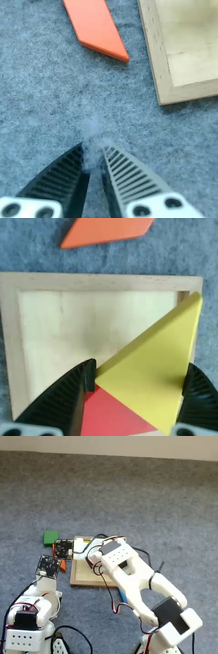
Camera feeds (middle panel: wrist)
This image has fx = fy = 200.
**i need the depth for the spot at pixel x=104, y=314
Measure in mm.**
Maybe 129 mm.

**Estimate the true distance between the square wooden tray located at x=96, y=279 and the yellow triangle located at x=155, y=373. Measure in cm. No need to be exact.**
They're about 6 cm apart.

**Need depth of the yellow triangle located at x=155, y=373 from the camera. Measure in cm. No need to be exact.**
The depth is 11 cm.

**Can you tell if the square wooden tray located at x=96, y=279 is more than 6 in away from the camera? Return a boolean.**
false

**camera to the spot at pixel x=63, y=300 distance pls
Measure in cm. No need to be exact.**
About 12 cm from the camera.

